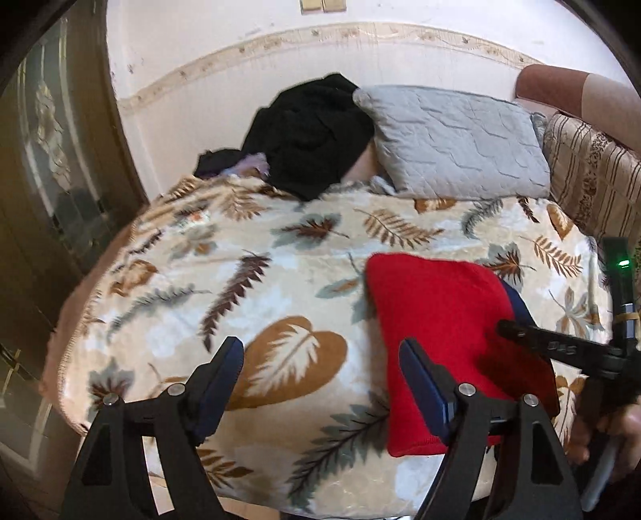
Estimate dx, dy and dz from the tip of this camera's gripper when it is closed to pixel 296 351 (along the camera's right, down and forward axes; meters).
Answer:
(-0.028, 0.057, 0.158)

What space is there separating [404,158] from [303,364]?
1.610ft

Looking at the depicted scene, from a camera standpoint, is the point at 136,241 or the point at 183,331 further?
the point at 136,241

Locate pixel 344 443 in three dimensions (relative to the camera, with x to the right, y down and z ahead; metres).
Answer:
(0.024, 0.165, 0.200)

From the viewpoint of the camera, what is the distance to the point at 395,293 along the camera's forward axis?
0.285 m

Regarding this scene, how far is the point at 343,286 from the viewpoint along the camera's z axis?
371 mm

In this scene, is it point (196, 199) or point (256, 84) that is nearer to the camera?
point (196, 199)

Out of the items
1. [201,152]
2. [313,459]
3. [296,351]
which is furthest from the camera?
[201,152]

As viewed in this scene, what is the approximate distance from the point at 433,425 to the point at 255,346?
0.261 meters

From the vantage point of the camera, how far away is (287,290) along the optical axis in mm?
372

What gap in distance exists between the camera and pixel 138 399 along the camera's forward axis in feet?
0.762

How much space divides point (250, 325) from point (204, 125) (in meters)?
1.011

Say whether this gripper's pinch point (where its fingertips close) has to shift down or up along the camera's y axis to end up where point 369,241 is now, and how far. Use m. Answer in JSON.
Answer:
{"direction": "up", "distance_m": 0.097}

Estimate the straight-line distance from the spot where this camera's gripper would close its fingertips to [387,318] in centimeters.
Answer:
14.7

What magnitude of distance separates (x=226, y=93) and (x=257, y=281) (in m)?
0.907

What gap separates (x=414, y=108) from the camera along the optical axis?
497 millimetres

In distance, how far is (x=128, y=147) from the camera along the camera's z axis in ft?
2.720

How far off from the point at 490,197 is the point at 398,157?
0.900 feet

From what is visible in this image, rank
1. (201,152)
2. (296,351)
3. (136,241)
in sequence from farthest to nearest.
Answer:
(201,152) > (136,241) > (296,351)

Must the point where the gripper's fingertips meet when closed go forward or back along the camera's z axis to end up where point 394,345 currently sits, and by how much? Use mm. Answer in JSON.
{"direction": "forward", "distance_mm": 88}

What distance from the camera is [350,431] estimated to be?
208mm

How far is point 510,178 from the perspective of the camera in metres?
0.475

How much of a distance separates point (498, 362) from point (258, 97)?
109.1 centimetres

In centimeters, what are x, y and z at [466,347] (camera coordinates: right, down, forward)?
(14.4, 7.1, 20.3)

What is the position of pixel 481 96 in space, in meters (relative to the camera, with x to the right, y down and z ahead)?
(0.487, -0.540, 0.468)

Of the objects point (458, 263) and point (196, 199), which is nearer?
point (458, 263)

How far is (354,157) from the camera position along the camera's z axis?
0.635 m
